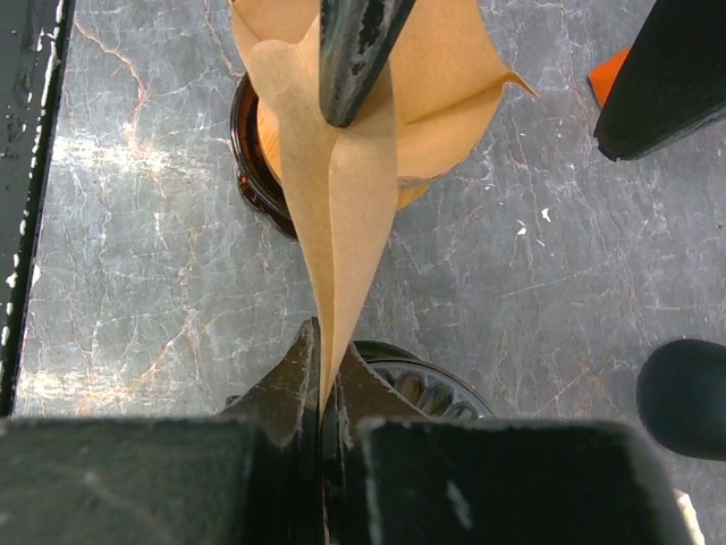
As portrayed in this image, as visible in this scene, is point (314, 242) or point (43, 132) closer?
point (314, 242)

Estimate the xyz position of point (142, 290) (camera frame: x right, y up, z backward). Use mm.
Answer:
(-141, -11, -303)

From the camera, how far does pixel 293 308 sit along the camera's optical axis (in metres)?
0.329

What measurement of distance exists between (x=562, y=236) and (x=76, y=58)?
0.366 metres

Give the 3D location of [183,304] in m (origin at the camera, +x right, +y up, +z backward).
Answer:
(-0.116, -0.021, -0.309)

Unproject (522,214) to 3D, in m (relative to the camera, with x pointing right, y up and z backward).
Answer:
(0.120, 0.044, -0.381)

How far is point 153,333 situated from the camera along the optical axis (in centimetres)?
30.3

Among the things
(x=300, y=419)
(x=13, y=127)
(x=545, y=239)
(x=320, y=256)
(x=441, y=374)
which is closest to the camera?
(x=300, y=419)

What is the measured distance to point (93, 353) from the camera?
0.293 metres

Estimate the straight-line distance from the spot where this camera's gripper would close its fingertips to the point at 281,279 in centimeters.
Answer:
18.4

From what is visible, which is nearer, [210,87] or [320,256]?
[320,256]

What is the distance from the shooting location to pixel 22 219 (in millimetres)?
287

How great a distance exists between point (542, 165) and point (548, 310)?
11.2cm

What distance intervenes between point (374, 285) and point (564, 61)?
24.0cm

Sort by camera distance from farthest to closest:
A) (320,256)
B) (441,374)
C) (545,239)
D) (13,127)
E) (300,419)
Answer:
(545,239), (13,127), (441,374), (320,256), (300,419)

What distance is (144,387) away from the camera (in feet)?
0.983

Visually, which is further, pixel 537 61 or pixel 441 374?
pixel 537 61

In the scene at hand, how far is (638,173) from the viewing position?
1.353ft

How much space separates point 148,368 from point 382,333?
0.157m

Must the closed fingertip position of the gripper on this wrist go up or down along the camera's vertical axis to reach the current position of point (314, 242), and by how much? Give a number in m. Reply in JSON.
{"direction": "up", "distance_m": 0.023}

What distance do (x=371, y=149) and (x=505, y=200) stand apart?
29.8 cm

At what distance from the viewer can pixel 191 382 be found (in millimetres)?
307

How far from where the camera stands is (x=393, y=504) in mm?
31

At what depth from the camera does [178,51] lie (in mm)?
320

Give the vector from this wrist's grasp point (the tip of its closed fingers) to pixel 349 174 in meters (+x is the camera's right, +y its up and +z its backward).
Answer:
(0.010, 0.037, 0.052)

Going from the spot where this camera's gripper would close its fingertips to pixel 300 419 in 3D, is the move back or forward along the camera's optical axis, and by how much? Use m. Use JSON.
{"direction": "back", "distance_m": 0.073}

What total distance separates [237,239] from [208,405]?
11.0 centimetres
